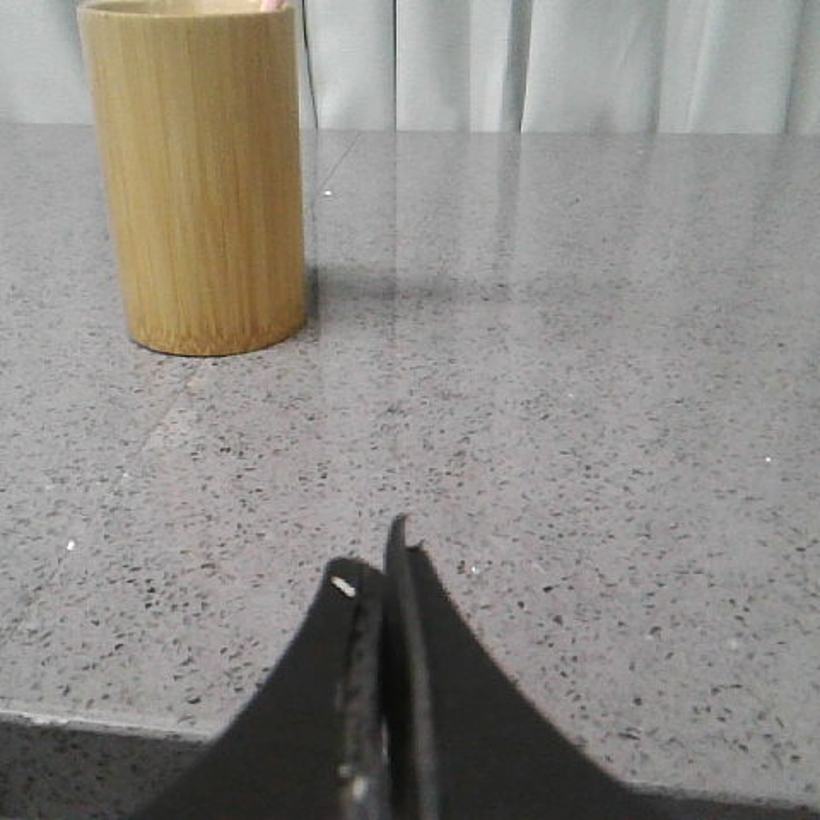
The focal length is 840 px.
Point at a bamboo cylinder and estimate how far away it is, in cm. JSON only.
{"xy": [192, 77], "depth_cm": 29.7}
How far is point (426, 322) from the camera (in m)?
0.380
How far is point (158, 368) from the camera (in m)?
0.344
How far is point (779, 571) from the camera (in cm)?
23.0
